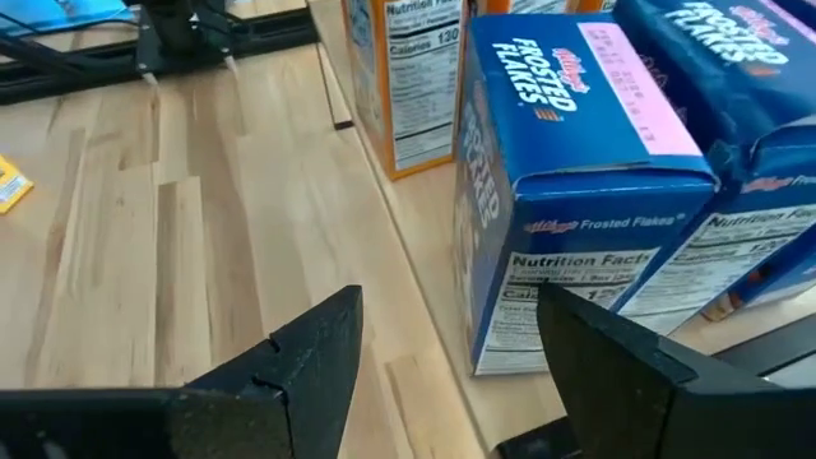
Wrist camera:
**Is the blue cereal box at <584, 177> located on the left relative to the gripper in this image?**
Nope

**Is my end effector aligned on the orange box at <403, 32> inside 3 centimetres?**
Nope

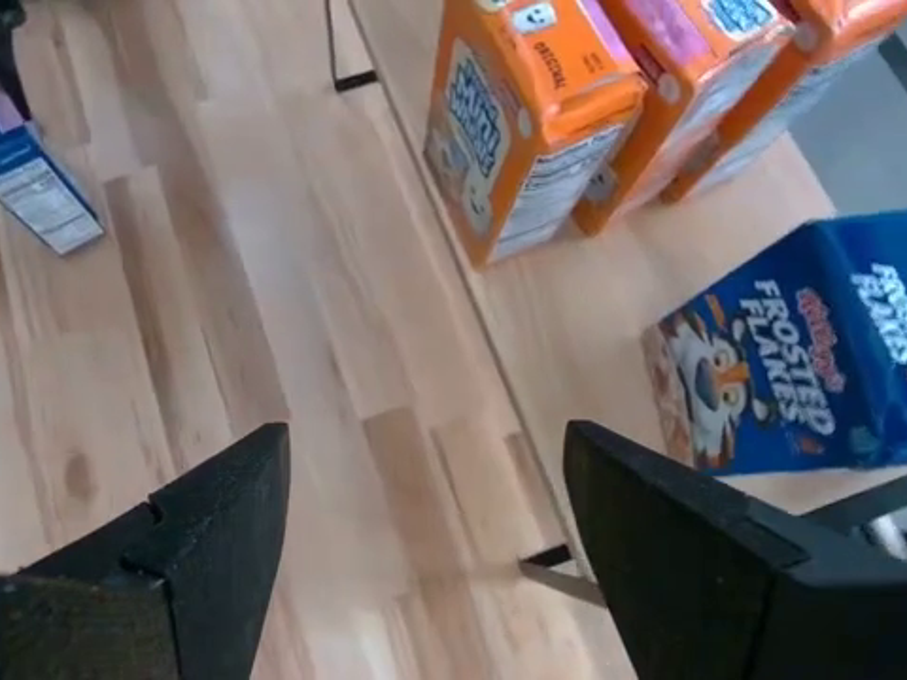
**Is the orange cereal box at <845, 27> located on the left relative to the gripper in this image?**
Nope

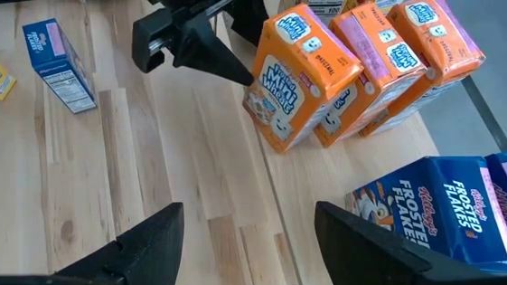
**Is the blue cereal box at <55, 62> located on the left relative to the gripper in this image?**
Yep

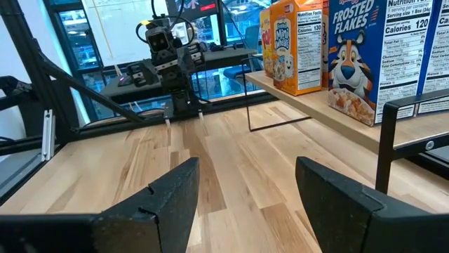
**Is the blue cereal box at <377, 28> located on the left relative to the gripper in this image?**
Nope

